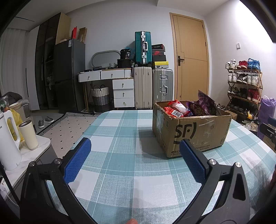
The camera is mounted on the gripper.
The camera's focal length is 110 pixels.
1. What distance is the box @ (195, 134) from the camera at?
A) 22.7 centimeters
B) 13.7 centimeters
A
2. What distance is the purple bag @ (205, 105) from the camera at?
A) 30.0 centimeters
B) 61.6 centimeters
A
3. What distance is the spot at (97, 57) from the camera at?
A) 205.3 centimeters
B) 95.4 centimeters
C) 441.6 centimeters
A
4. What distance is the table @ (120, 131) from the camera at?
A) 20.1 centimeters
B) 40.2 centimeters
B
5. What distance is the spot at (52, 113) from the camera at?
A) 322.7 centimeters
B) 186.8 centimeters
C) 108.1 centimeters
B
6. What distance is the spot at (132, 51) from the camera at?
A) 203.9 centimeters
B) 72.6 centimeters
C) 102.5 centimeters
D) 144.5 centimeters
A
